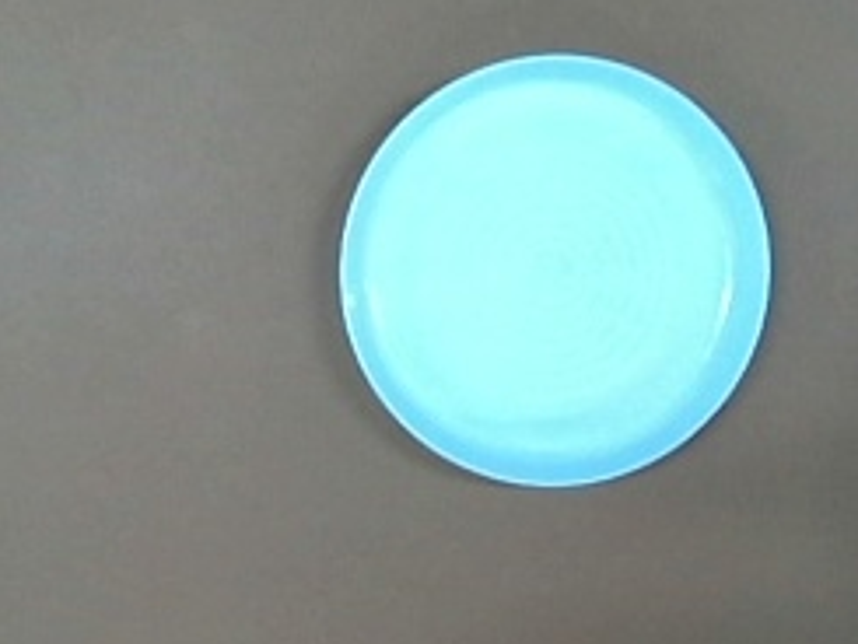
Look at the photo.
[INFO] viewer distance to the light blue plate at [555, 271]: 60 centimeters
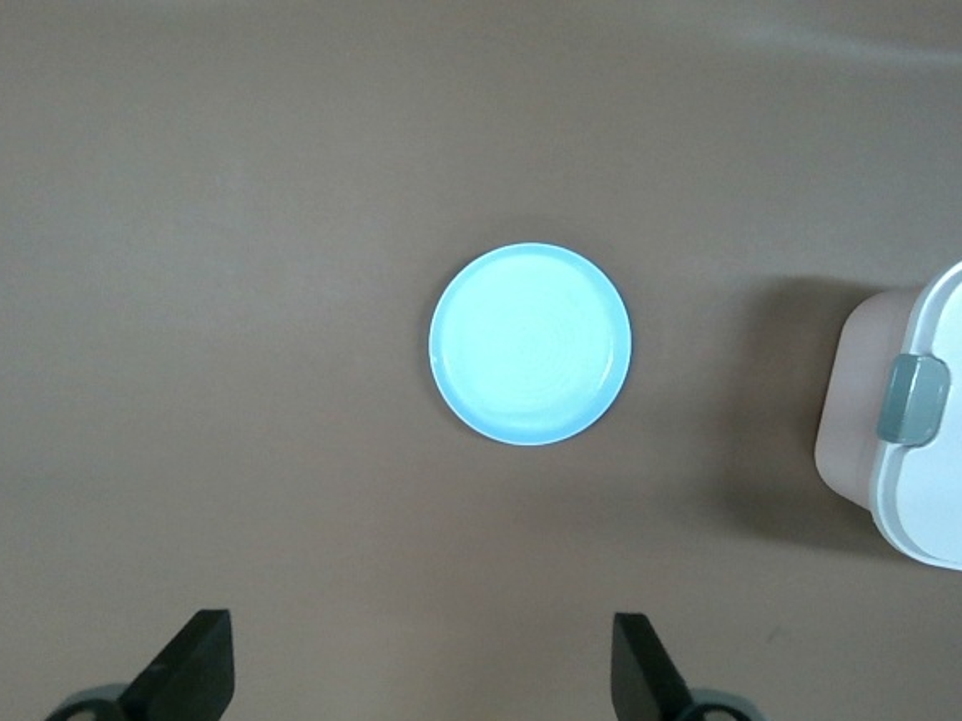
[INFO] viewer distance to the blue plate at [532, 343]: 61 centimeters
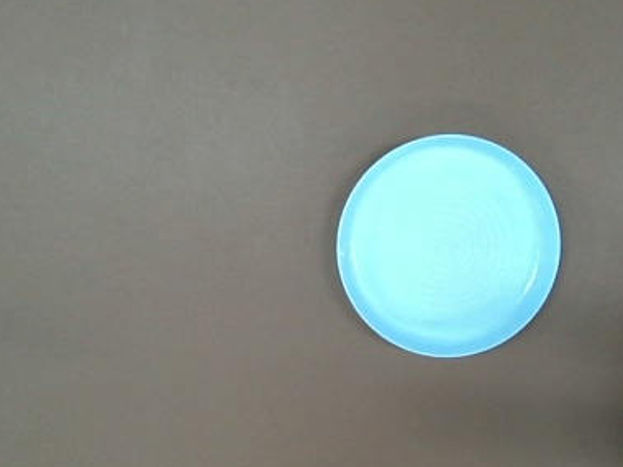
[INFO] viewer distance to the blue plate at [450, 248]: 54 centimeters
